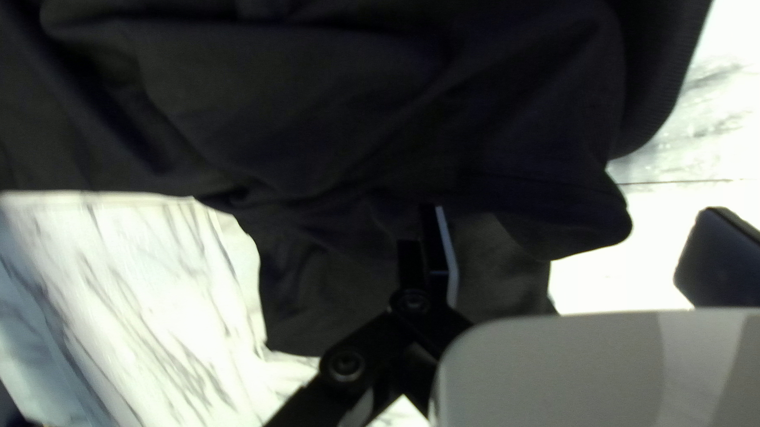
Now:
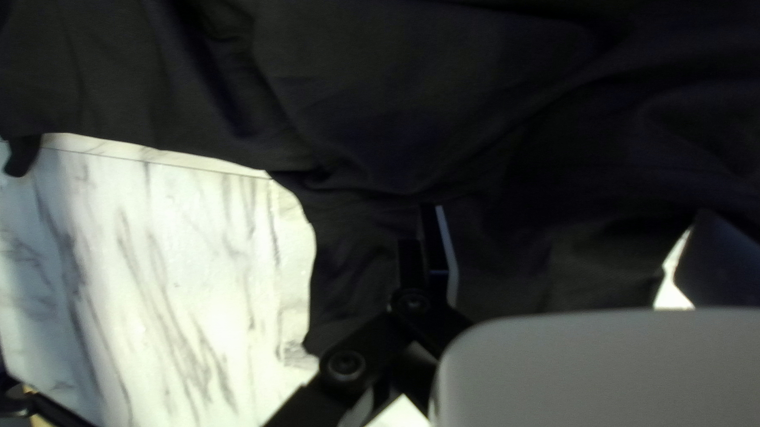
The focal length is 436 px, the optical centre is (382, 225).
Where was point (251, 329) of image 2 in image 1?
[227, 336]
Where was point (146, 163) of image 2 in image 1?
[89, 207]
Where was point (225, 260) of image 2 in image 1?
[186, 280]
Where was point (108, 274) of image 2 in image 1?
[87, 312]
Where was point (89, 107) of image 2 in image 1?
[18, 165]
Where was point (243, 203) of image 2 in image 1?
[187, 226]
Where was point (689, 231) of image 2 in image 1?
moved
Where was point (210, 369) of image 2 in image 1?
[202, 377]
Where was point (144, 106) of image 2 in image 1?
[69, 155]
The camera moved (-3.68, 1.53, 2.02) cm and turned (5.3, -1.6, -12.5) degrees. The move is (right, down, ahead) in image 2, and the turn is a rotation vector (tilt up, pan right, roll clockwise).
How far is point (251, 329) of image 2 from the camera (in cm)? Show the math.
In image 1: (227, 336)
Lens distortion: small
Corrected for the turn = (227, 336) rotated by (-5.3, 1.6, 12.5) degrees = (212, 342)
Disparity in x = 212 − 251 = -39 px
Pixels from centre = 212 − 382 = -170 px
Depth = (focal length × move right − pixels from centre × move ahead) ÷ disparity = (436 × (-3.68) − (-170) × 2.02) ÷ (-39) = (-1604.48 − (-343.4)) ÷ (-39) = -1261.08 ÷ (-39) = 32.3 cm
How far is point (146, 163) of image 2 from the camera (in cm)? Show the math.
In image 1: (89, 207)
Lens distortion: small
Corrected for the turn = (89, 207) rotated by (-5.3, 1.6, 12.5) degrees = (114, 187)
Disparity in x = 114 − 146 = -32 px
Pixels from centre = 114 − 382 = -268 px
Depth = (focal length × move right − pixels from centre × move ahead) ÷ disparity = (436 × (-3.68) − (-268) × 2.02) ÷ (-32) = (-1604.48 − (-541.36)) ÷ (-32) = -1063.12 ÷ (-32) = 33.2 cm
